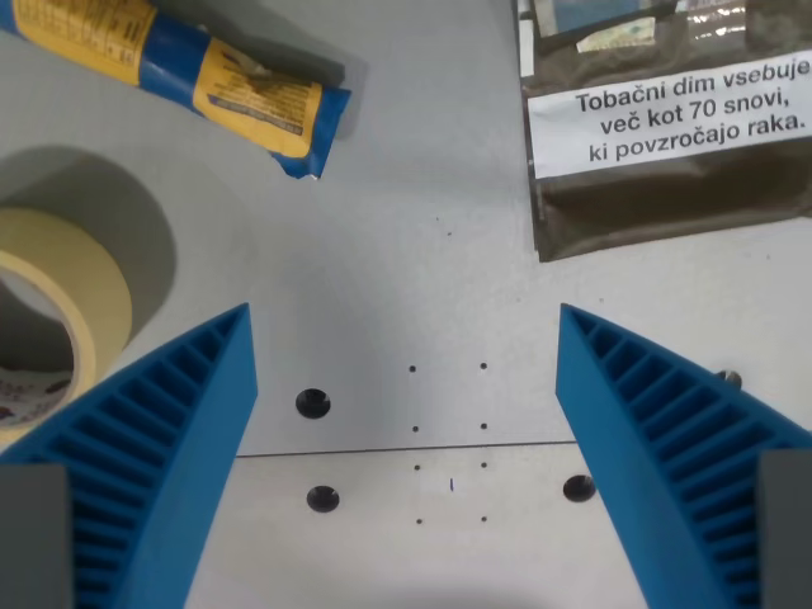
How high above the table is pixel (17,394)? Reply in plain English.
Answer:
Pixel (17,394) is 2.7 centimetres above the table.
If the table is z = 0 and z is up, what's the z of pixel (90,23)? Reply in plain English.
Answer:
Pixel (90,23) is 3.3 centimetres above the table.
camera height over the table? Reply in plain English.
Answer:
The camera is 33.9 centimetres above the table.
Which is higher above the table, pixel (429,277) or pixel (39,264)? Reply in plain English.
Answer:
The one that's higher is pixel (39,264).
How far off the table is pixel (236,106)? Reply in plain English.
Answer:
Relative to the table, the height of pixel (236,106) is 3.2 centimetres.
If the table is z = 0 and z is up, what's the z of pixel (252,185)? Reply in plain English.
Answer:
Relative to the table, the height of pixel (252,185) is 0.0 centimetres.
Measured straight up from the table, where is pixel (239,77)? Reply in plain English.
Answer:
Pixel (239,77) is 2.9 centimetres above the table.
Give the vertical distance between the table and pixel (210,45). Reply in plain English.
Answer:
Pixel (210,45) is 2.5 centimetres above the table.
